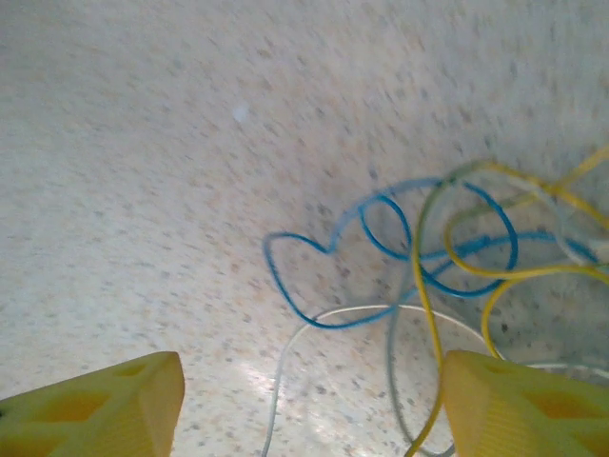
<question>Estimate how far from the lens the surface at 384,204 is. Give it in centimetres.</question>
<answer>Approximately 14.9 cm.</answer>
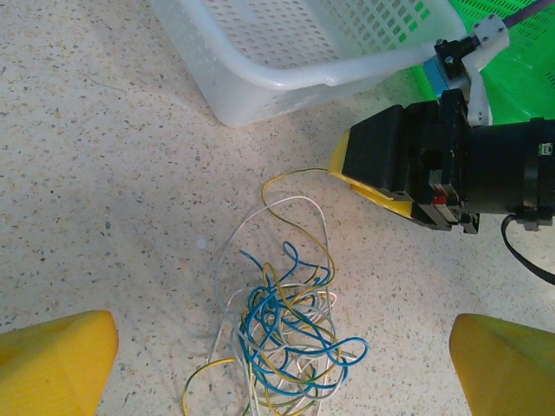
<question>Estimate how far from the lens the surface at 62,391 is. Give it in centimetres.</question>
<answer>Approximately 7.3 cm.</answer>
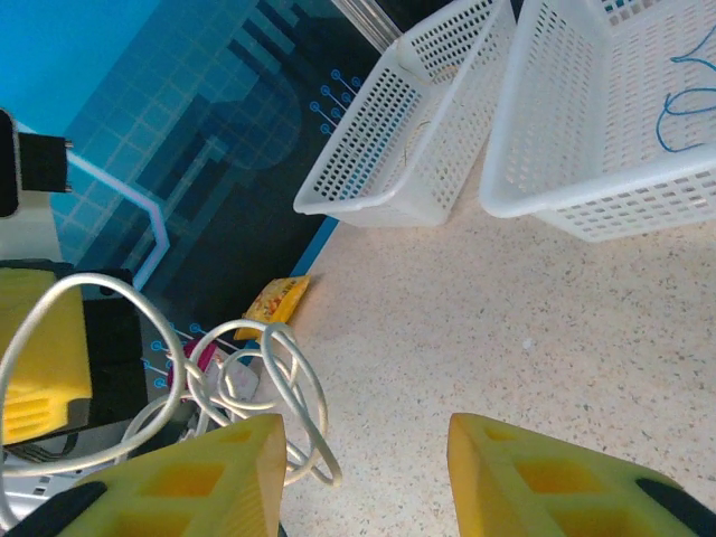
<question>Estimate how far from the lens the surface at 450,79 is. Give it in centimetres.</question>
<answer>Approximately 69.6 cm.</answer>
